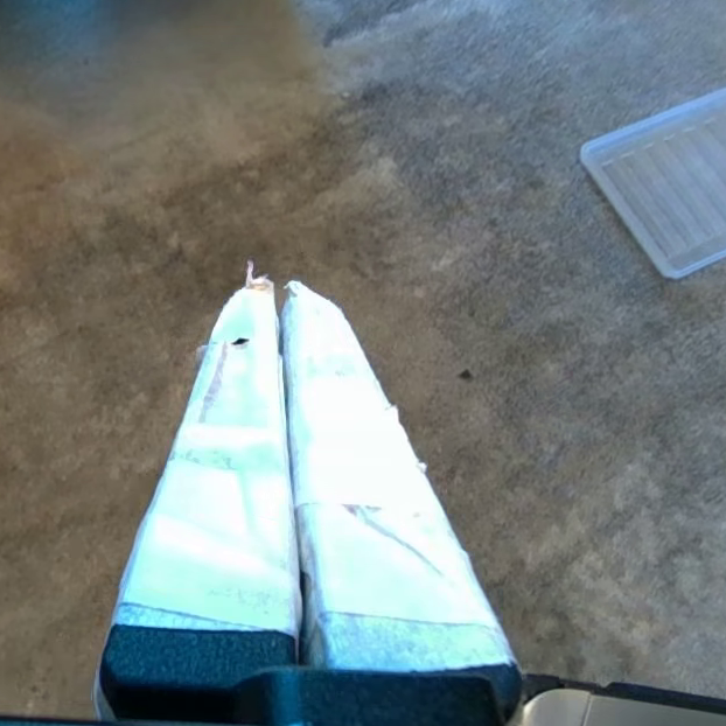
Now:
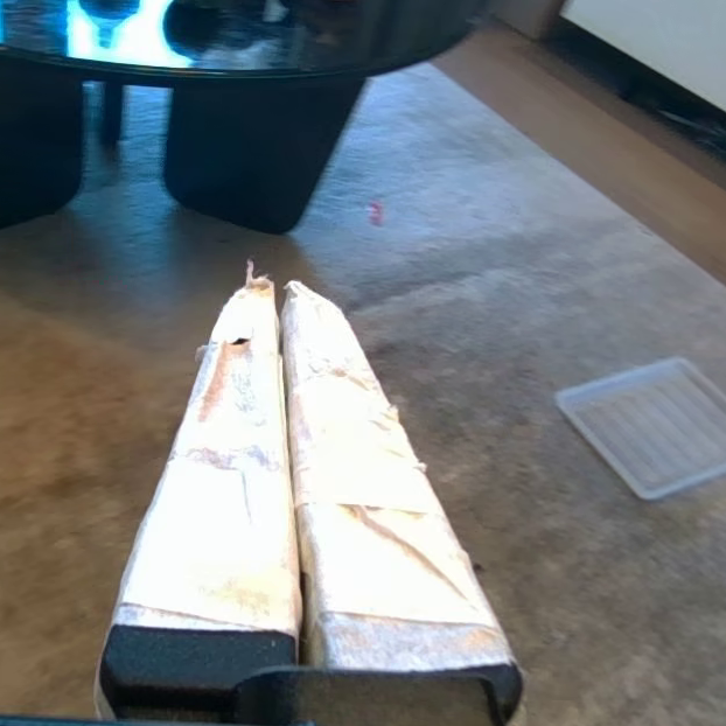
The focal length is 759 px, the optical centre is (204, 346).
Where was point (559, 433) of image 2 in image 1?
[578, 197]
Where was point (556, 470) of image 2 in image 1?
[569, 247]
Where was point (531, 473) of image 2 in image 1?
[539, 252]
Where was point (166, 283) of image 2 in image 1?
[91, 13]
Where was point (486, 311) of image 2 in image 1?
[505, 28]
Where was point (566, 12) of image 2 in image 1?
out of view
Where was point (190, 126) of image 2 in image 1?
out of view
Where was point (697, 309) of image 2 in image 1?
out of view
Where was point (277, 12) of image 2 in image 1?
out of view
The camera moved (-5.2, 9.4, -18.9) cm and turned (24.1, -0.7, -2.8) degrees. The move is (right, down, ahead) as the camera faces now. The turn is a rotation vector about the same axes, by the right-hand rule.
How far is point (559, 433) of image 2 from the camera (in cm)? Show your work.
Same point in image 1: (578, 197)
Lens distortion: small
With the camera's turn undone = (578, 197) rotated by (-24.1, 0.7, 2.8) degrees = (593, 540)
Parallax in y = 540 - 433 = 107 px
Pixels from centre = 540 - 346 = 194 px
Depth = (focal length * move down - pixels from centre * move ahead) / parallax = (759 * 9.4 - 194 * (-18.9)) / 107 = (7134.6 - (-3666.6)) / 107 = 10801.2 / 107 = 100.9 cm
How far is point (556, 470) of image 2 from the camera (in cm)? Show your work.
Same point in image 1: (569, 247)
Lens distortion: small
With the camera's turn undone = (569, 247) rotated by (-24.1, 0.7, 2.8) degrees = (592, 593)
Parallax in y = 593 - 470 = 123 px
Pixels from centre = 593 - 346 = 247 px
Depth = (focal length * move down - pixels from centre * move ahead) / parallax = (759 * 9.4 - 247 * (-18.9)) / 123 = (7134.6 - (-4668.3)) / 123 = 11802.9 / 123 = 96.0 cm
